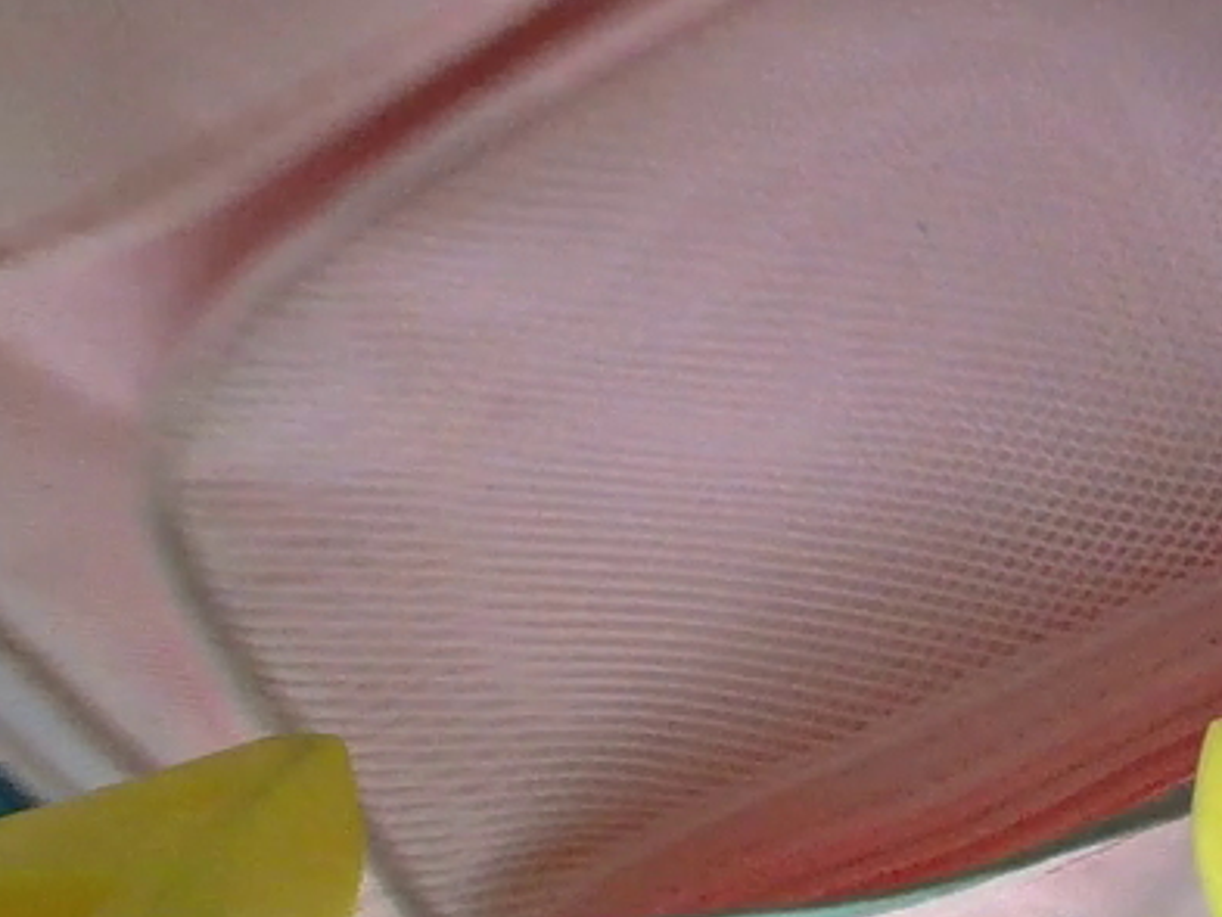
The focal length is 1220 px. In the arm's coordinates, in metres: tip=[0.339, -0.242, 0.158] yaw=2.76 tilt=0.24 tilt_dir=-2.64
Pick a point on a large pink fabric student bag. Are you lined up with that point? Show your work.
Large pink fabric student bag: at (561, 240)
Spot straight below the gripper: (700, 492)
Offset right in the image ≈ -0.015 m
Offset up in the image ≈ 0.032 m
Image right, in the arm's axes = (cos(yaw), sin(yaw)) = (cos(2.76), sin(2.76)) = (-0.928, 0.372)
Image up, in the arm's axes = (-sin(yaw), cos(yaw)) = (-0.372, -0.928)
Move = offset right · image right + offset up · image up = -0.015 · (-0.928, 0.372) + 0.032 · (-0.372, -0.928) = (0.002, -0.035) m
New position = tip + move = (0.339, -0.242) + (0.002, -0.035) = (0.341, -0.277) m
Distance to move = √(0.002² + (-0.035)²) = 0.035 m
Lined up (within 0.02 m)? 0.035 ≥ 0.02, so no
